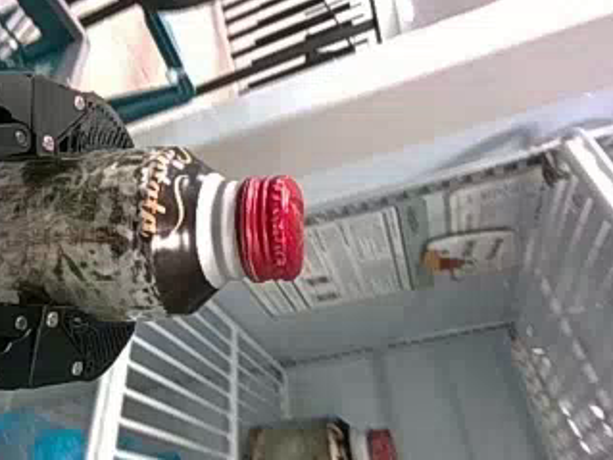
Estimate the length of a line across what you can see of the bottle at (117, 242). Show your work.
Real size ≈ 5.5 cm
Edges: (113, 150), (121, 319)
Apparent size = sqrt((121 - 113)^2 + (319 - 150)^2) = 169 px
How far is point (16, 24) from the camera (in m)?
0.364
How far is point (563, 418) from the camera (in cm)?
36.5
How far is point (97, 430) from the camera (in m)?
0.221
